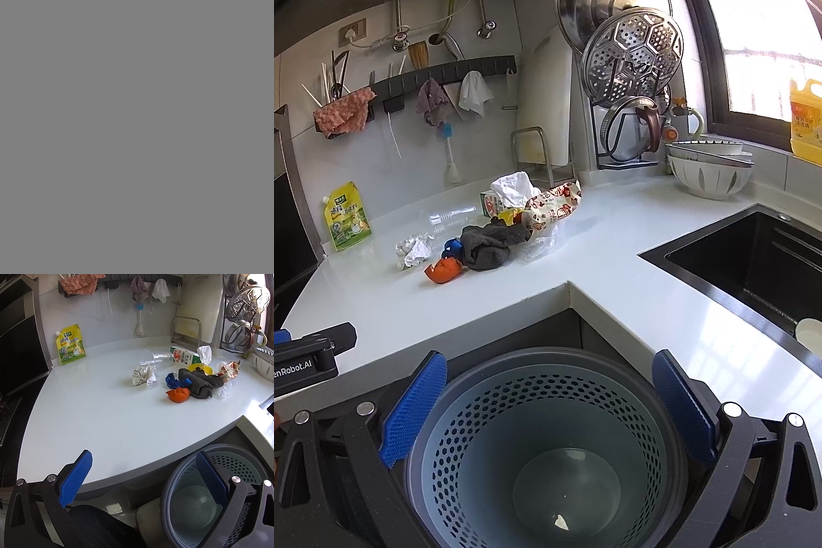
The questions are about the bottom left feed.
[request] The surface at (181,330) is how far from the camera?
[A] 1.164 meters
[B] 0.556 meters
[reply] [B] 0.556 meters
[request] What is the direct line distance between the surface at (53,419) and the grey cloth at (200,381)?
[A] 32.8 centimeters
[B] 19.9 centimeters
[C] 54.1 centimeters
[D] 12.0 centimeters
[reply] [A] 32.8 centimeters
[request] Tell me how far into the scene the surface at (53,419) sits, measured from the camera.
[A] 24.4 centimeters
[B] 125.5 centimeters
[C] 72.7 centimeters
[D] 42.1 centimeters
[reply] [A] 24.4 centimeters
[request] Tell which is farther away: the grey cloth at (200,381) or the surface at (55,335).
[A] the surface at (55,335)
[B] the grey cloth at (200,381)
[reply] [A] the surface at (55,335)
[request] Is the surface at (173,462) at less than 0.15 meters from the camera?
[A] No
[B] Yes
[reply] [A] No
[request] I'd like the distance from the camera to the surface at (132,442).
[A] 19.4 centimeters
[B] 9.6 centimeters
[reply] [A] 19.4 centimeters
